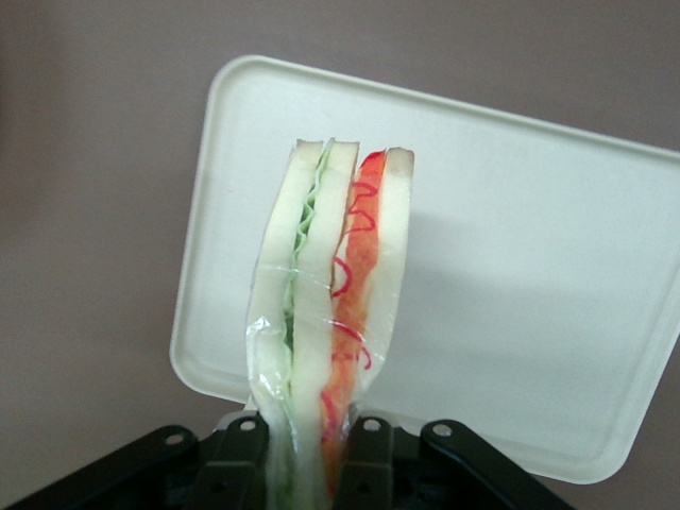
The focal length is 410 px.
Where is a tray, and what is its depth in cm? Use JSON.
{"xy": [532, 286], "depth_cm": 31.6}
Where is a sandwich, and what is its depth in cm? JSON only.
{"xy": [328, 307], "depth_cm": 12.6}
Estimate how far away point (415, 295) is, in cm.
32.3
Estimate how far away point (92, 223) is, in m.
0.332
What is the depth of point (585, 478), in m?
0.343
